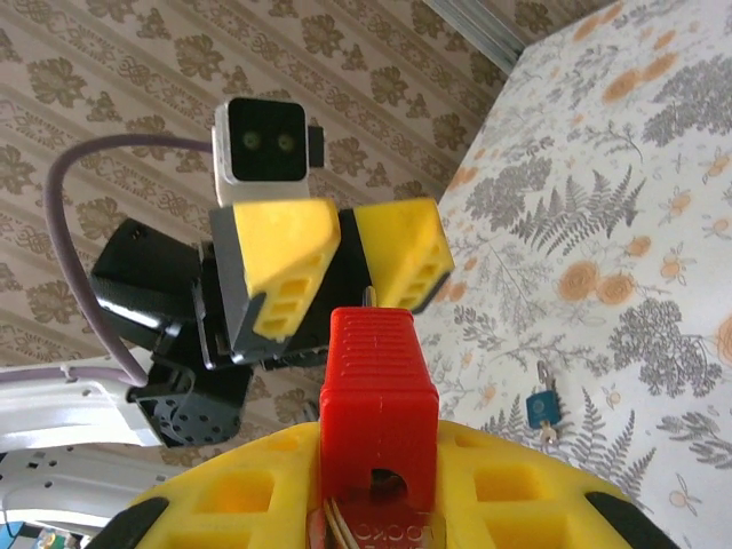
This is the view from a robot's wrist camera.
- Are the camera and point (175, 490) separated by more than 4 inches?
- No
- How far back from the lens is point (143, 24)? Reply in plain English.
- 25.0 inches, roughly.
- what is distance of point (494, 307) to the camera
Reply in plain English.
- Maybe 18.8 inches.
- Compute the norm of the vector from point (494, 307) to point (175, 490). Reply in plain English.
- Roughly 17.5 inches in a straight line.
